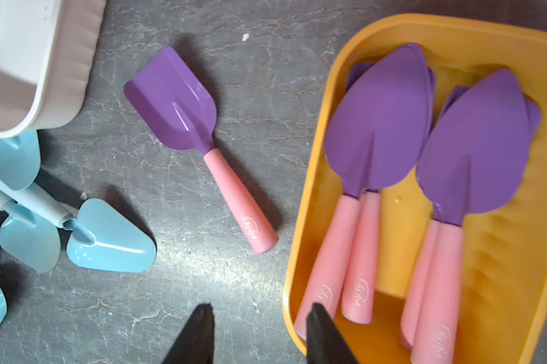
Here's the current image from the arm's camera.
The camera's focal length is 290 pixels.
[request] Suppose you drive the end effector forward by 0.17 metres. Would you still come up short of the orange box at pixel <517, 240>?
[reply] No
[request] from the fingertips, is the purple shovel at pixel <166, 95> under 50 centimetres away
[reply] Yes
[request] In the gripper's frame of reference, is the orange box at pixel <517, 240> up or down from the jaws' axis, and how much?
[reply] Down by 0.057 metres
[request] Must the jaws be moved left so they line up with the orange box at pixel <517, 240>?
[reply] No
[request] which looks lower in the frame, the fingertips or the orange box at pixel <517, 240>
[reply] The fingertips
